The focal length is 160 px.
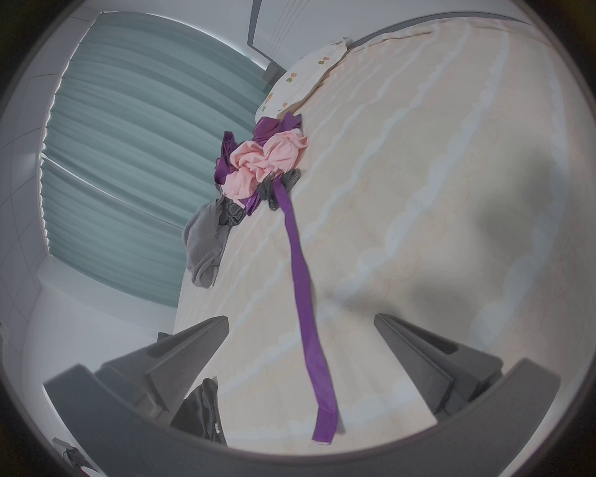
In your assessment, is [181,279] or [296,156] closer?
[296,156]

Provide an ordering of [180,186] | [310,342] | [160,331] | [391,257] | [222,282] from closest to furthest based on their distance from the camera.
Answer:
[391,257] < [310,342] < [222,282] < [180,186] < [160,331]

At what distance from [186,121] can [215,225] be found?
126.3 cm

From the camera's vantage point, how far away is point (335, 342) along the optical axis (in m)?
0.100

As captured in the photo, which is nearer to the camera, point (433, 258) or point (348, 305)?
point (433, 258)

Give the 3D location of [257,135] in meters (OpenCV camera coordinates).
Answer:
(-0.078, -0.203, 0.279)

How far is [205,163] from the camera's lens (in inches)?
48.79

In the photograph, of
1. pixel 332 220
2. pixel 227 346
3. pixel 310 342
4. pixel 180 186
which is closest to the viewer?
pixel 310 342

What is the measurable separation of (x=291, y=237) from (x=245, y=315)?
0.131 meters

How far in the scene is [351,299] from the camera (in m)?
0.105

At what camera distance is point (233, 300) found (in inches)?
10.10

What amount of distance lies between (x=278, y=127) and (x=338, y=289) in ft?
1.065

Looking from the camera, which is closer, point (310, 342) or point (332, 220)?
point (310, 342)

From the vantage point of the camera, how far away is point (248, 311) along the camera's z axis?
0.208 m

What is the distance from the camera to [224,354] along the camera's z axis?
217 mm

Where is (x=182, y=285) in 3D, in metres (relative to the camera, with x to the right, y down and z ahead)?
(-1.010, 0.409, 1.201)

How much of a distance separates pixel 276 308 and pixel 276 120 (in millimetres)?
337

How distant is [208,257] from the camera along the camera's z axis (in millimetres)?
400

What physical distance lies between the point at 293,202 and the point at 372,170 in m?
0.112

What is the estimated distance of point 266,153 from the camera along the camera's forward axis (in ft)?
0.877

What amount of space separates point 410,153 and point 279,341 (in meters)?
0.205

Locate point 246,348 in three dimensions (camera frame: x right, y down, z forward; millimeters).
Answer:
(-65, 141, 178)

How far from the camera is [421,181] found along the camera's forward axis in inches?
3.63
